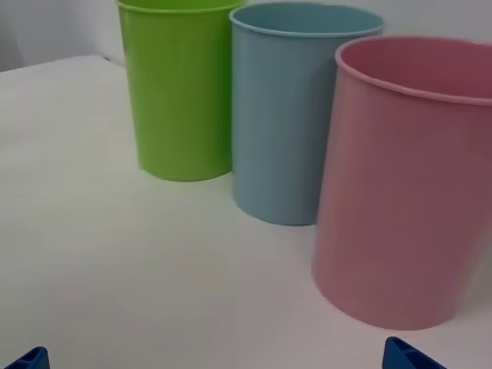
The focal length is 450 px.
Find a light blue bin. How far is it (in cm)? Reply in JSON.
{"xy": [284, 72], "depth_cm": 43.4}
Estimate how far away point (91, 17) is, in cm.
105.9
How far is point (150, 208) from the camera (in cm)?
57.2
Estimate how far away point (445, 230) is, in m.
0.341
